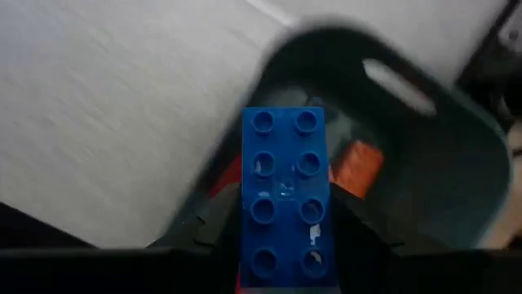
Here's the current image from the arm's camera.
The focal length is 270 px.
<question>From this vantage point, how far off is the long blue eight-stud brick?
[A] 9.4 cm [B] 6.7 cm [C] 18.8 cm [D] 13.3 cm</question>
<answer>A</answer>
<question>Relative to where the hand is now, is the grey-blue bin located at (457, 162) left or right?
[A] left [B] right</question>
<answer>B</answer>
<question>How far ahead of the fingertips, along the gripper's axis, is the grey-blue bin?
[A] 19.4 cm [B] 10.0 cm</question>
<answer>B</answer>
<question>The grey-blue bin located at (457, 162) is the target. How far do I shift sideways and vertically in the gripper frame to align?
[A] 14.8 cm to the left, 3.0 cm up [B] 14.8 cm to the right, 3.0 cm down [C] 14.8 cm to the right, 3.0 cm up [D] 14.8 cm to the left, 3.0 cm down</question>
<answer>B</answer>
